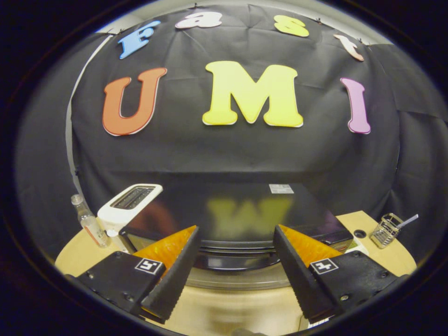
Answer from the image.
Prompt: Please report the distance between the lens and point (234,108).
Response: 46.1 cm.

Prompt: Compared with the white toaster at (127,208), is the oven at (239,215) closer to the camera? Write 1 for yes and 0 for no.
Response: 1

Prompt: What's the camera's distance to point (217,190)?
Response: 31.3 cm.

Prompt: In this image, is point (180,164) over 20 cm away from the camera? Write 1 for yes and 0 for no.
Response: 1

Prompt: Tell me the distance from the viewpoint to point (147,154).
Response: 48.4 cm.

Prompt: Work out how far point (152,98) is from the camera's viewpoint.
Response: 44.9 cm.

Prompt: how far away is point (165,135) from the camera in this shot
Response: 47.5 cm.

Prompt: Estimate the camera's range to point (289,240).
Response: 10.4 cm.

